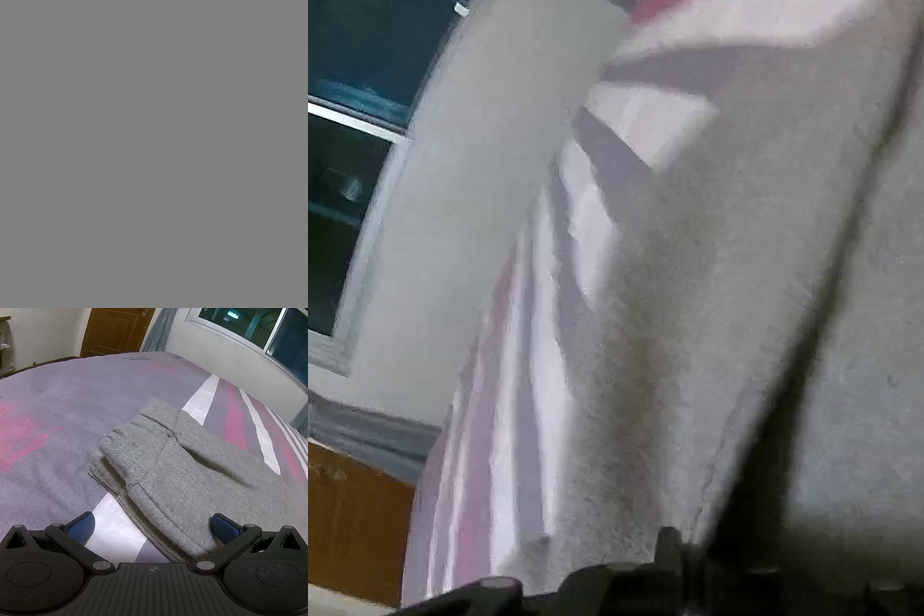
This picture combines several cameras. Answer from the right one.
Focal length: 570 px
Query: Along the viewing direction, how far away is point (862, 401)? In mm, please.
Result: approx. 129 millimetres
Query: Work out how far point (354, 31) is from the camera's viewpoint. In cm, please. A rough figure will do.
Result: approx. 166 centimetres
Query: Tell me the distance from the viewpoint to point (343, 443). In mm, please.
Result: approx. 1876 millimetres
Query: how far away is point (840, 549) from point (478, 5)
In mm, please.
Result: approx. 1956 millimetres
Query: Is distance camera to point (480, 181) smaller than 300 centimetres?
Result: yes
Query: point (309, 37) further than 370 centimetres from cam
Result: no
